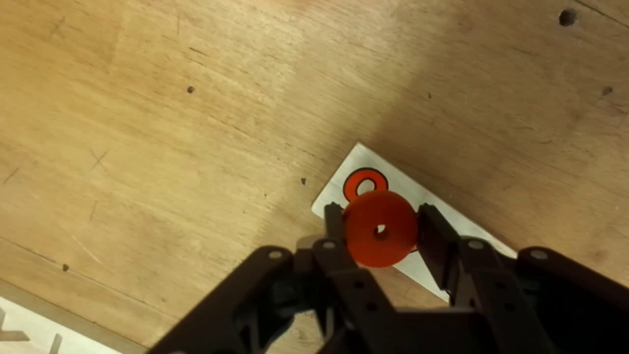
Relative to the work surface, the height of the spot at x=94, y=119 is 0.0 cm.
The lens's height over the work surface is 22.9 cm.
